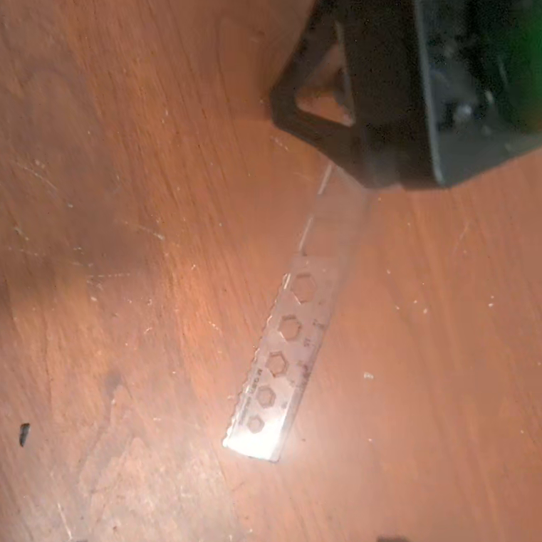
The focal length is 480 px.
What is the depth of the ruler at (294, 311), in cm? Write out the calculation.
Physical span ≈ 2.9 cm
Edge pixels: (274, 304), (328, 324)
Span in pixels = √((328 - 274)² + (324 - 304)²) = 58 px
Distance = focal length × physical span / span in pixels = 480 × 2.9 / 58 = 24.0 cm
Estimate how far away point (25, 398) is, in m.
0.20
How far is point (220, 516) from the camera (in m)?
0.22
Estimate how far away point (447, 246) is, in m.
0.26
